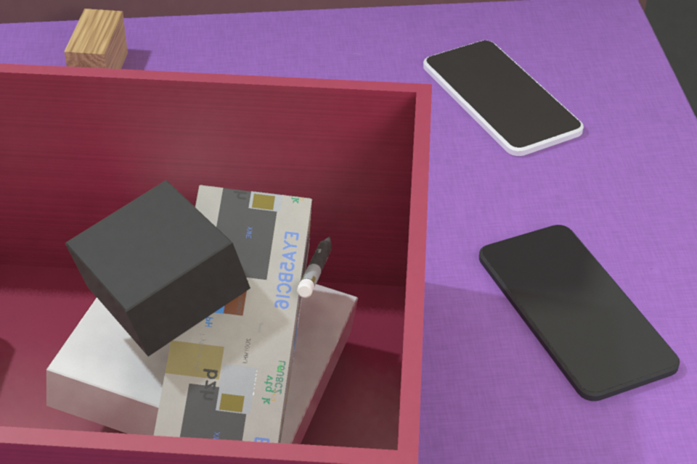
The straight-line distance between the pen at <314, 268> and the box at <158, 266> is 0.097 m.
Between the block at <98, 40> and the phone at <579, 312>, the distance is 0.458 m.
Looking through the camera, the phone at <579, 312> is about 0.896 m away.
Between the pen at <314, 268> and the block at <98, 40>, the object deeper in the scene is the block.
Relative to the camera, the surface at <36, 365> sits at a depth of 0.861 m.
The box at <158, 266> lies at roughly 0.719 m from the camera.
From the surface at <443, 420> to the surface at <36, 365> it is 0.268 m.
